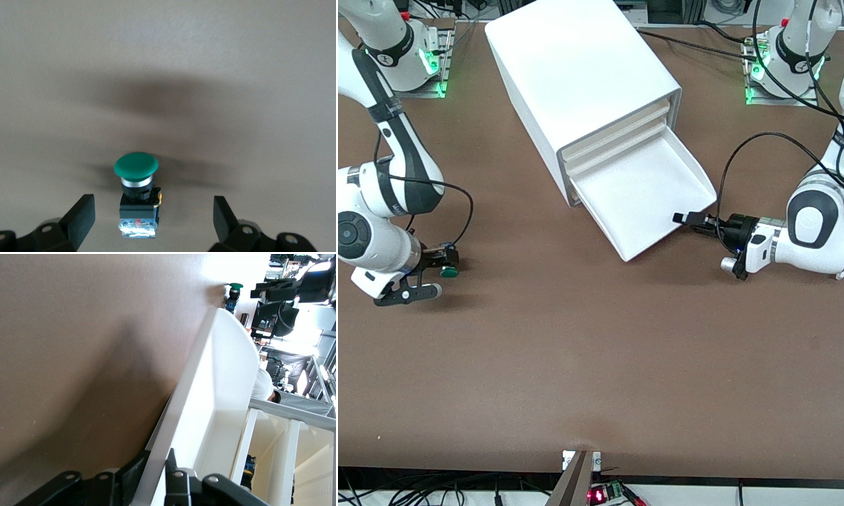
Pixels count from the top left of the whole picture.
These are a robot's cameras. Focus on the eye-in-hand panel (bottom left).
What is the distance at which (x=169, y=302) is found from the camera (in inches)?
11.52

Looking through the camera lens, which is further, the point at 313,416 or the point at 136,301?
the point at 313,416

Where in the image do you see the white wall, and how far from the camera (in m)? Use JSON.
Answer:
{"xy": [220, 385], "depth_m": 0.308}

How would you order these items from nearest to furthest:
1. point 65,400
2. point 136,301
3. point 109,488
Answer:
point 109,488 → point 65,400 → point 136,301

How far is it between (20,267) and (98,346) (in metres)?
0.084

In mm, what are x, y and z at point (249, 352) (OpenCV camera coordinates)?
(103, -38, 261)

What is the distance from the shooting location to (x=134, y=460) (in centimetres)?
13.9

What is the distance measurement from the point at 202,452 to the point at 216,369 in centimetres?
13.7

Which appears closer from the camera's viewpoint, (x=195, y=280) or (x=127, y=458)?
(x=127, y=458)

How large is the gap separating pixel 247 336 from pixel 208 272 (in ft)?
0.722

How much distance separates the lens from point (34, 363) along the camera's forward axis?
0.144 meters

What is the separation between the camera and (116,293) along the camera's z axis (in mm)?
196

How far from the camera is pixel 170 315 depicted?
30.5 centimetres

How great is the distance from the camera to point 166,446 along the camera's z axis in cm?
13.8

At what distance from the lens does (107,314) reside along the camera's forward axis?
0.193m

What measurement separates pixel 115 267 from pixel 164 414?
25.0 centimetres

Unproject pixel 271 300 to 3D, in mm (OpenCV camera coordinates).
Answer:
(277, -224, 548)

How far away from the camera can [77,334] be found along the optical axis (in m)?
0.170
